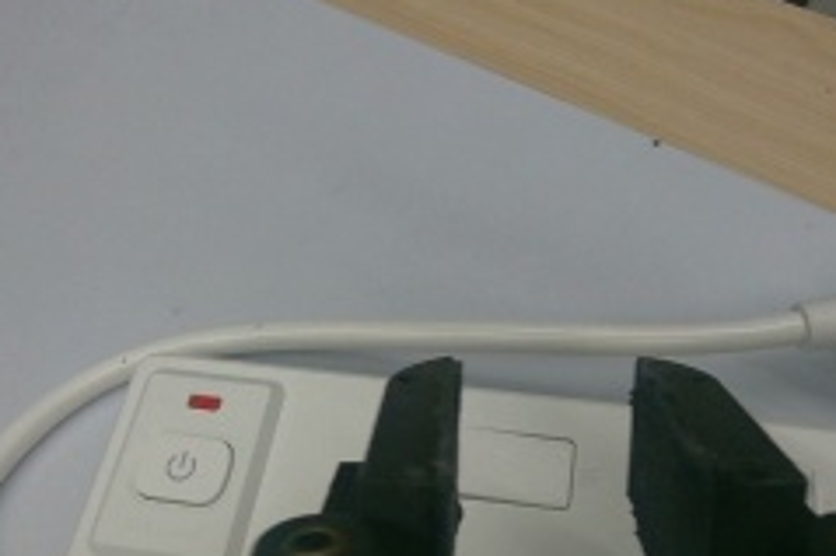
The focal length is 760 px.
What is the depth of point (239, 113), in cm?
22.2
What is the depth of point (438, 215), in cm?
20.2
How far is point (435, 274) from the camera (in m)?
0.194
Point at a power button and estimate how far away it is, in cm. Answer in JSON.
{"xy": [183, 473], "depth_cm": 14.4}
